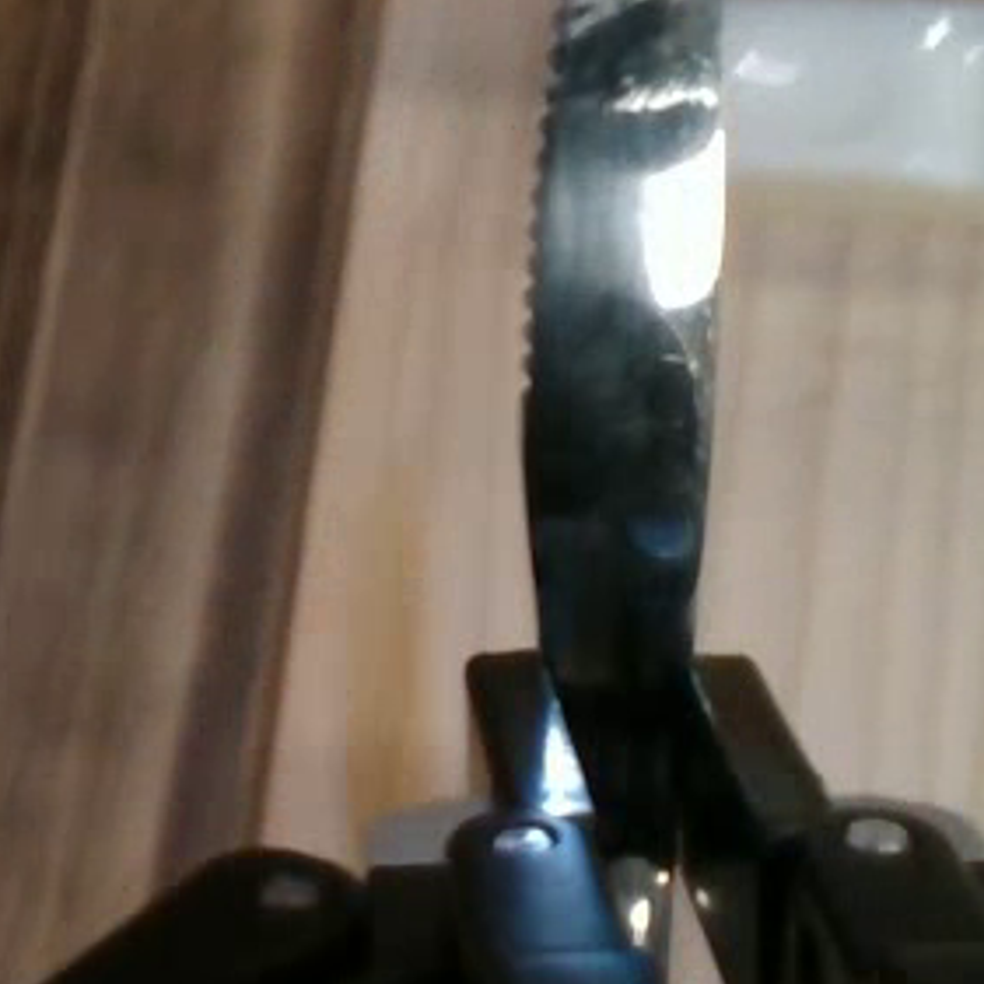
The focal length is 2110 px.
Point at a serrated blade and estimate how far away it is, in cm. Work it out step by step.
Position in the image: (628, 225)
Edges: (542, 178), (724, 186)
Apparent span = √((724 - 542)² + (186 - 178)²) = 182 px
True span ≈ 1.3 cm
Depth = focal length × true span / apparent span = 2110 × 1.3 / 182 = 15.1 cm
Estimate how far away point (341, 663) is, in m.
0.45
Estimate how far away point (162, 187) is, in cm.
36.5
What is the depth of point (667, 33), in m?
0.15
